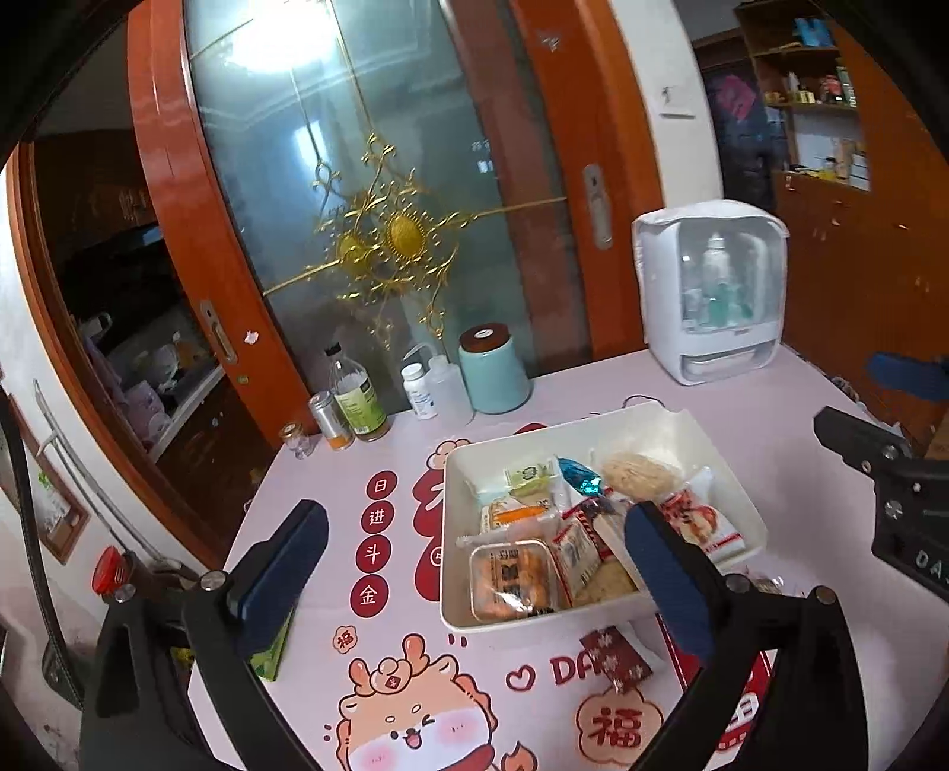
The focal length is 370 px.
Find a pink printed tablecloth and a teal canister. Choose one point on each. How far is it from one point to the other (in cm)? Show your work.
Pink printed tablecloth: pixel (416, 682), depth ≈ 29.6 cm
Teal canister: pixel (493, 371), depth ≈ 59.8 cm
Offset across the image ≈ 35.7 cm
Depth offset = 59.8 − 29.6 = 30.2 cm
Total distance = √(offset across the image² + depth offset²) = √(35.7² + 30.2²) = 46.8 cm
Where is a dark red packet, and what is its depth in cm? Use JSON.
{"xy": [617, 656], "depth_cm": 26.0}
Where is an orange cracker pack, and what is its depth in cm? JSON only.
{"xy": [513, 579], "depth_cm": 31.1}
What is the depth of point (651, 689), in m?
0.23
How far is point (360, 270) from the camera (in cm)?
61.1
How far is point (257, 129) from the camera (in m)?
0.43
